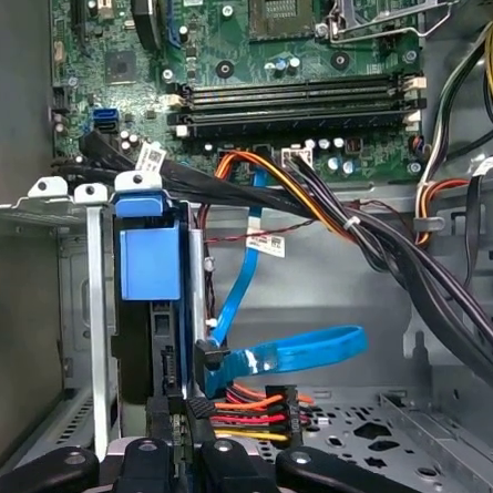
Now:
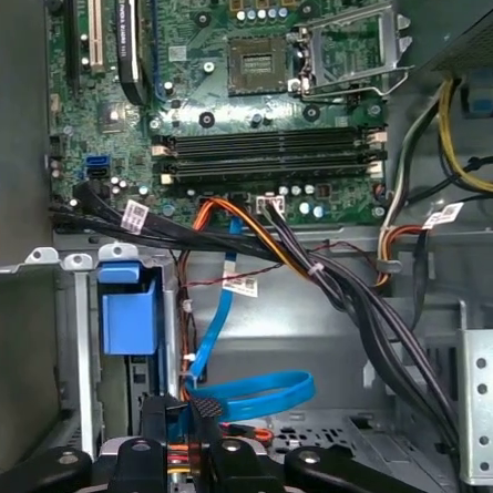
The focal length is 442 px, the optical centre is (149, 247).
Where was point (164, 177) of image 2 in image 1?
[180, 129]
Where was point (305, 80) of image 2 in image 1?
[333, 23]
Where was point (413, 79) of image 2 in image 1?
[454, 21]
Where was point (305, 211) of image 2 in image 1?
[334, 166]
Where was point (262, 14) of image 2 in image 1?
out of view
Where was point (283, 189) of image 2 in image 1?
[309, 143]
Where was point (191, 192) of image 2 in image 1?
[208, 146]
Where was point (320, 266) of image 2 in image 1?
[357, 219]
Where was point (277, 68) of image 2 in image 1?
[302, 11]
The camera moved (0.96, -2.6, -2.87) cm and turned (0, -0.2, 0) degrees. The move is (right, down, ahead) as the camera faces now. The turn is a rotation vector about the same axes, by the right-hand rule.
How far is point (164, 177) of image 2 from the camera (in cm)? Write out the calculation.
In image 1: (180, 129)
Lens distortion: small
Without the rotation = (180, 129) rotated by (0, 0.2, 0) degrees = (182, 129)
Parallax in y = 129 - 177 = -48 px
Pixels from centre = 129 - 247 = -118 px
Depth = (focal length * move down - pixels from centre * move ahead) / parallax = (442 * (-2.6) - (-118) * (-2.87)) / (-48) = (-1149.2 - 338.66) / (-48) = -1487.86 / (-48) = 31.0 cm
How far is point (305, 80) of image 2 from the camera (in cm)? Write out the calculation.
In image 1: (333, 23)
Lens distortion: small
Without the rotation = (333, 23) rotated by (0, 0.2, 0) degrees = (335, 23)
Parallax in y = 23 - 80 = -57 px
Pixels from centre = 23 - 247 = -224 px
Depth = (focal length * move down - pixels from centre * move ahead) / parallax = (442 * (-2.6) - (-224) * (-2.87)) / (-57) = (-1149.2 - 642.88) / (-57) = -1792.08 / (-57) = 31.4 cm
